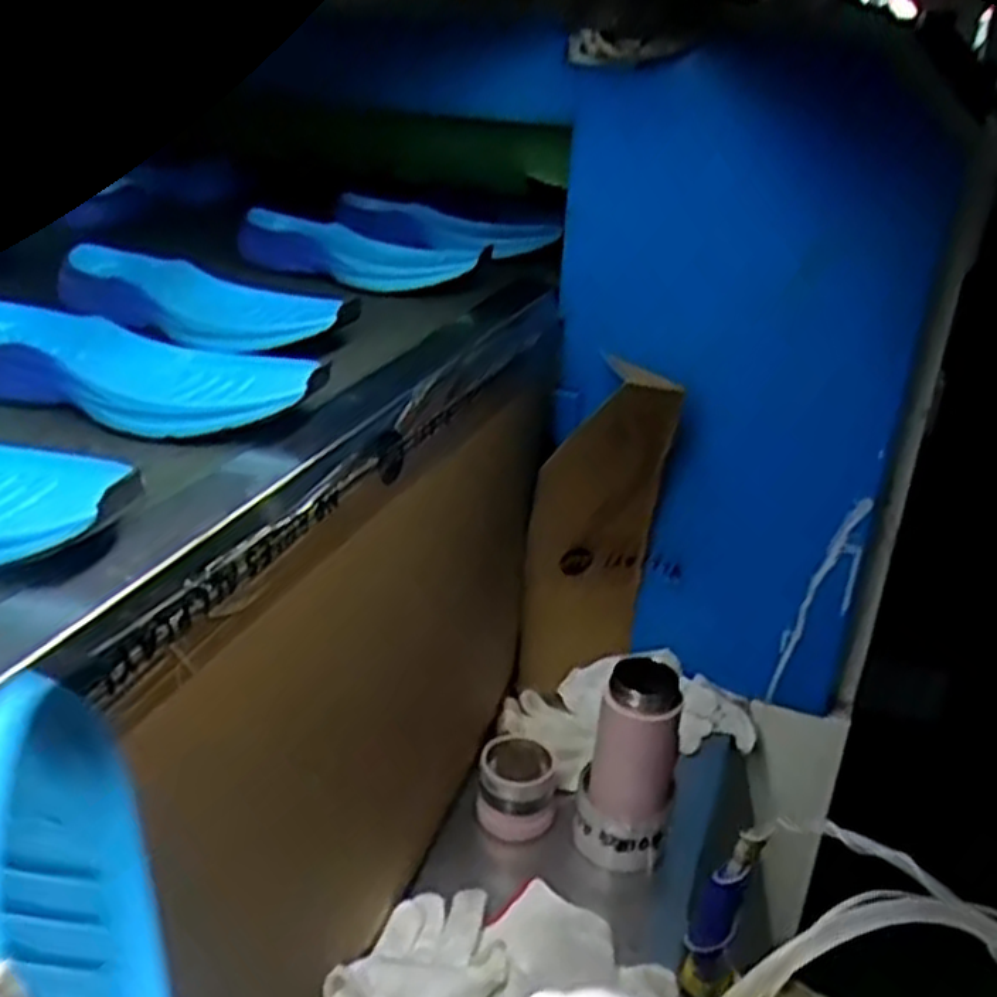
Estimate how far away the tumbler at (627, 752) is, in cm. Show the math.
Opposite edges: (653, 659), (607, 870)
Real size ≈ 17.7 cm
Apparent size = √((653 − 607)² + (870 − 659)²) = 216 px
Focal length ≈ 990 px
Depth = focal length × real size ÷ apparent size = 990 × 17.7 ÷ 216 = 81.1 cm
